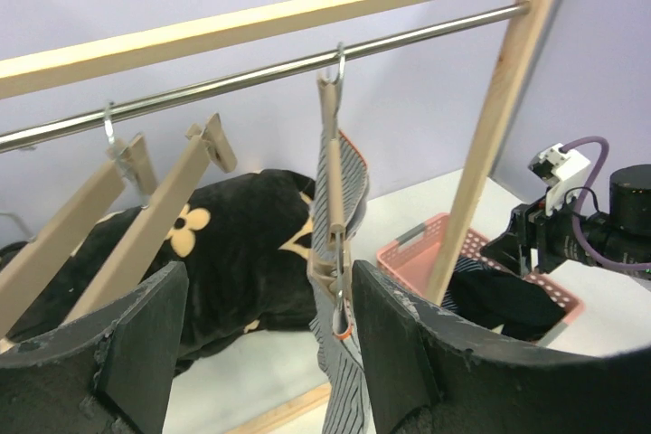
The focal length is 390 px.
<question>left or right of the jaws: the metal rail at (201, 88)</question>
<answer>left</answer>
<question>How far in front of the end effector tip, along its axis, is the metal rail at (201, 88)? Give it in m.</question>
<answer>0.135</answer>
